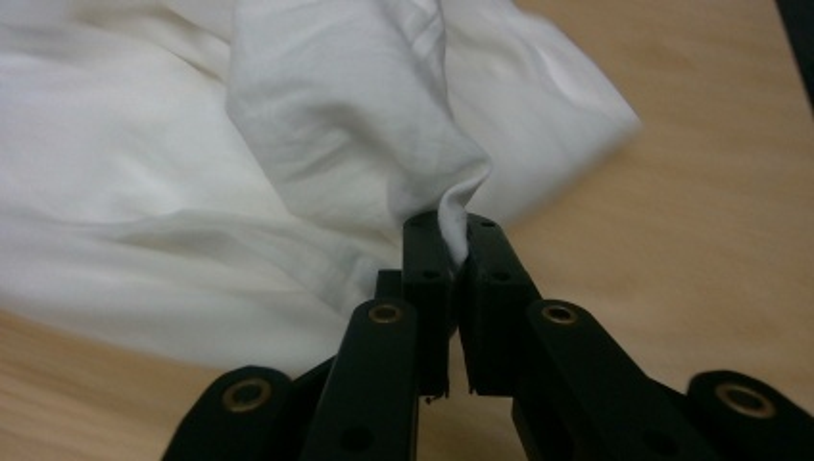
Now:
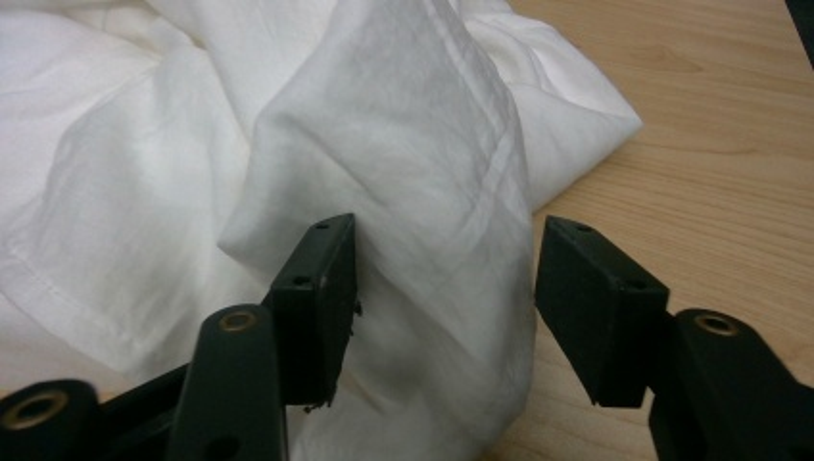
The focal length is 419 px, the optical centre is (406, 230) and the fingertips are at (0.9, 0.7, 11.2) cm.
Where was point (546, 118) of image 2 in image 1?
[550, 117]
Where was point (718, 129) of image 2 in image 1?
[711, 126]
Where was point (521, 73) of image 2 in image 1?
[528, 75]
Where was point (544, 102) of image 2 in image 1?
[548, 102]
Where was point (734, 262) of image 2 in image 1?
[721, 251]
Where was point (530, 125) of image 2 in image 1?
[535, 125]
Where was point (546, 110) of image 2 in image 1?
[550, 110]
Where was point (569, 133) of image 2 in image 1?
[571, 132]
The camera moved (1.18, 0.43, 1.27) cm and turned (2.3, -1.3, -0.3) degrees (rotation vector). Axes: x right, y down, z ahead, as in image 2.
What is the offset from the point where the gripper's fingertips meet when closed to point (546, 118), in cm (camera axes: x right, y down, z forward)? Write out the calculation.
Match in image 1: (550, 117)
Lens distortion: small
With the camera's turn undone = (550, 117) rotated by (-2.3, 1.3, 0.3) degrees = (560, 135)
Disparity in y = 135 - 118 = 17 px
Pixels from centre = 135 - 230 = -95 px
Depth = (focal length * move down - pixels from centre * move ahead) / disparity = (419 * 0.43 - (-95) * 1.27) / 17 = (180.17 - (-120.65)) / 17 = 300.82 / 17 = 17.7 cm
Right of the camera = (x - centre x) * depth / focal length = (546 - 406) * 17.7 / 419 = 5.9 cm
Down from the camera = (y - centre y) * depth / focal length = (118 - 230) * 17.7 / 419 = -4.7 cm
Offset = (right, down, depth) - fingertips = (5.9, -4.7, 17.7) - (0.9, 0.7, 11.2) = (5.0, -5.4, 6.5) cm
Between the fingers? no
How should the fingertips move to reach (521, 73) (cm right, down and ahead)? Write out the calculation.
Match in image 1: (528, 75)
Lens distortion: small, but the point shifts too little to triangulate reliably
Estimated depth ~ 18.5 cm
Right of the camera = (x - centre x) * depth / focal length = (521 - 406) * 18.5 / 419 = 5.1 cm
Down from the camera = (y - centre y) * depth / focal length = (73 - 230) * 18.5 / 419 = -6.9 cm
Offset = (right, down, depth) - fingertips = (5.1, -6.9, 18.5) - (0.9, 0.7, 11.2) = (4.2, -7.6, 7.3) cm
Between the fingers? no
